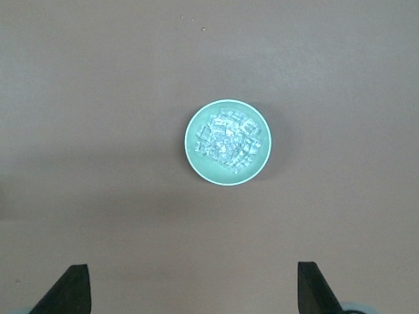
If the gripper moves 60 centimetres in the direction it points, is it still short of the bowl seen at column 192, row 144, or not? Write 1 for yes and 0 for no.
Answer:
0
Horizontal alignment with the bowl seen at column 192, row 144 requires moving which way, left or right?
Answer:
left
